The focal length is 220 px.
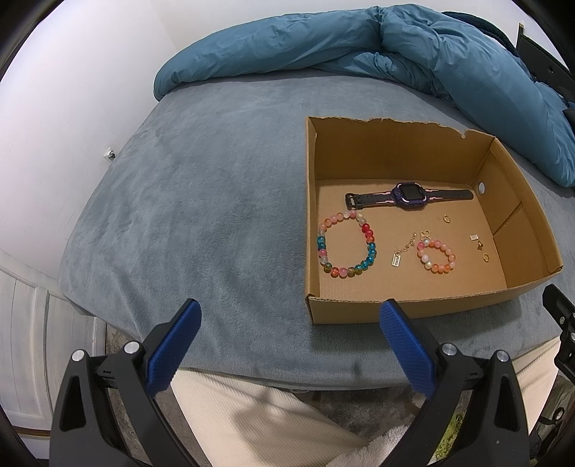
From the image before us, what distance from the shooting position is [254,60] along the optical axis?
0.499 m

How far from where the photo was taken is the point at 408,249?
0.251 meters

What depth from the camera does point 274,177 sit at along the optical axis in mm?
341

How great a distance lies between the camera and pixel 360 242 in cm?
26.7

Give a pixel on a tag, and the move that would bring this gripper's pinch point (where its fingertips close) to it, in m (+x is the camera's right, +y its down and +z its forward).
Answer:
[396, 261], offset (0.133, -0.012, 0.117)

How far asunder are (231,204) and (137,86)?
4.931 feet

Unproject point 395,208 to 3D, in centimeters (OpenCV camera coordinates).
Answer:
(15.1, -4.8, 28.3)

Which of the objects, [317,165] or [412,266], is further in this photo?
[317,165]

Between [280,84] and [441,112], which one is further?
[280,84]

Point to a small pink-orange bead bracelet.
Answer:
[436,256]

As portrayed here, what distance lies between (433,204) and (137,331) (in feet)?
1.537

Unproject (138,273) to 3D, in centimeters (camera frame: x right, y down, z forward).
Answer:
(-22.7, 4.7, 27.8)

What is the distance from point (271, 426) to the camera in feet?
0.644

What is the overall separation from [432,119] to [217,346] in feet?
2.003

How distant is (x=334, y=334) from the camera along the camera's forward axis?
22.0 cm

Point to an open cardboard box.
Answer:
[437, 307]

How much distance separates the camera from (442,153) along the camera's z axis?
0.805 feet

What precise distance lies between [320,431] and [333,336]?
5.20 inches

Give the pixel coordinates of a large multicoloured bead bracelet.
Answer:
(346,247)

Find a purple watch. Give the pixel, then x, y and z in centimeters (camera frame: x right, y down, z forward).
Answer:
[410,194], at (17.3, -6.8, 27.5)

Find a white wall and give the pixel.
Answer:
[72, 89]

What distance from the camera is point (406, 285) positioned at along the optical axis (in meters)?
0.232

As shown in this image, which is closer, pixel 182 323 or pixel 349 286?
pixel 182 323
